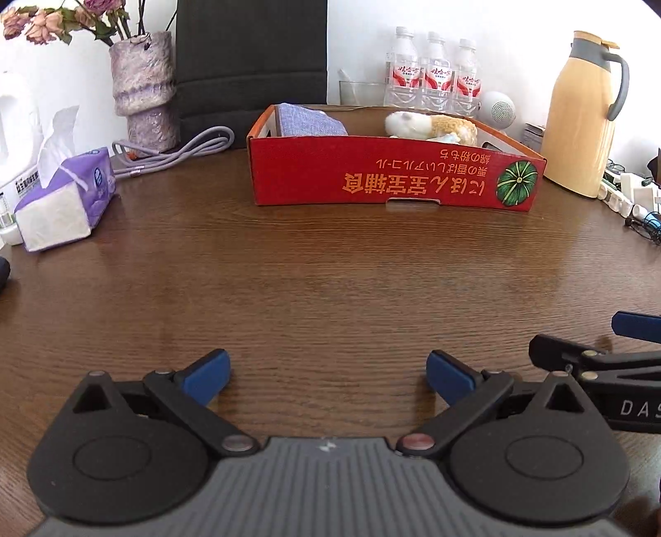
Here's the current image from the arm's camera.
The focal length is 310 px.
point (531,357) depth estimate - 14.6 centimetres
farthest of point (211,53) and point (390,257) - point (211,53)
which farther point (537,117) or point (511,495) - point (537,117)
lens-to-point (436,92) distance - 47.2 centimetres
